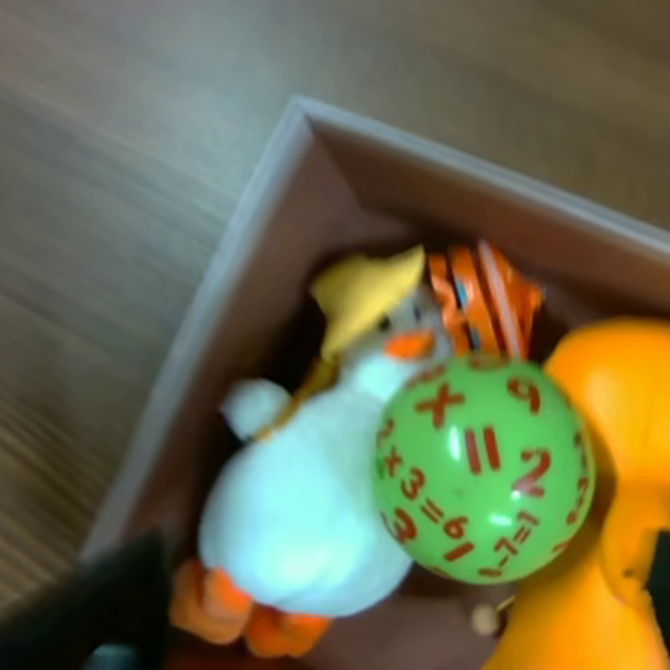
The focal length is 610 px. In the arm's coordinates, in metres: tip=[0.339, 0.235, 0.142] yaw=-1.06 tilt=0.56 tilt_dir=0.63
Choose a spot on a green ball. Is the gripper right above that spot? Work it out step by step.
Green ball: at (482, 455)
Where the gripper would land: (445, 493)
Offset right in the image ≈ 0.009 m
Offset up in the image ≈ 0.011 m
Image right, in the arm's axes = (cos(yaw), sin(yaw)) = (cos(-1.06), sin(-1.06)) = (0.489, -0.872)
Image up, in the arm's axes = (-sin(yaw), cos(yaw)) = (0.872, 0.489)
Move = offset right × image right + offset up × image up = 0.009 × (0.489, -0.872) + 0.011 × (0.872, 0.489) = (0.014, -0.002) m
Goal = tip + move = (0.339, 0.235) + (0.014, -0.002) = (0.353, 0.233) m
Length of the move = √(0.014² + (-0.002)²) = 0.014 m
Lined up (within 0.02 m)? 0.014 < 0.02, so yes
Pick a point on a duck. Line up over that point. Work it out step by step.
Duck: at (631, 365)
Where the gripper would land: (445, 493)
Offset right in the image ≈ 0.060 m
Offset up in the image ≈ 0.037 m
Image right, in the arm's axes = (cos(yaw), sin(yaw)) = (cos(-1.06), sin(-1.06)) = (0.489, -0.872)
Image up, in the arm's axes = (-sin(yaw), cos(yaw)) = (0.872, 0.489)
Move = offset right × image right + offset up × image up = 0.060 × (0.489, -0.872) + 0.037 × (0.872, 0.489) = (0.062, -0.034) m
Goal = tip + move = (0.339, 0.235) + (0.062, -0.034) = (0.401, 0.201) m
Length of the move = √(0.062² + (-0.034)²) = 0.071 m
Lined up before moving (within 0.02 m)? 0.071 ≥ 0.02, so no
